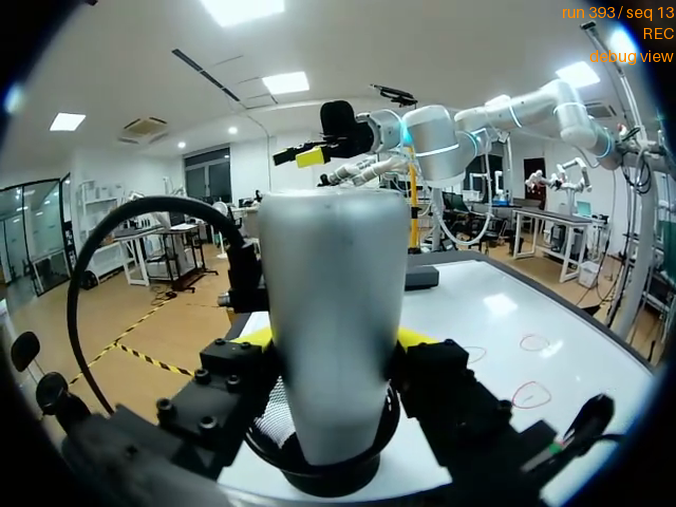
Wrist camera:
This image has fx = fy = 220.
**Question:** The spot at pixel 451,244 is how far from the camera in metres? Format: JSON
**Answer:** {"result_m": 2.07}

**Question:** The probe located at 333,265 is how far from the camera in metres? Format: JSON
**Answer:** {"result_m": 0.06}

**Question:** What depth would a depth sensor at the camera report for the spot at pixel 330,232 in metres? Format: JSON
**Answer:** {"result_m": 0.06}

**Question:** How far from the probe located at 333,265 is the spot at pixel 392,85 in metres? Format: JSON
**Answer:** {"result_m": 3.70}

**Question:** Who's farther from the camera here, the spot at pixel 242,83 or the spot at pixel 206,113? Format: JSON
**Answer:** {"result": "spot at pixel 206,113"}

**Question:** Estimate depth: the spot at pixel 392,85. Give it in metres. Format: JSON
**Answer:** {"result_m": 2.68}

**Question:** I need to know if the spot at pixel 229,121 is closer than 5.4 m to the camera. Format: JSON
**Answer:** {"result": true}

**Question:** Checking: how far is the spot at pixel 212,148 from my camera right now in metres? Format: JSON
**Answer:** {"result_m": 4.74}

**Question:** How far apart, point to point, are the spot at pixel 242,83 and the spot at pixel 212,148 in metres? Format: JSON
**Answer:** {"result_m": 3.14}

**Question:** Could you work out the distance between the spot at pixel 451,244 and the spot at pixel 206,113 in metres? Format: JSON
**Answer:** {"result_m": 4.23}

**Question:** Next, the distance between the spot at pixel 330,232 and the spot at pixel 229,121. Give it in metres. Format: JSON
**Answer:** {"result_m": 4.69}

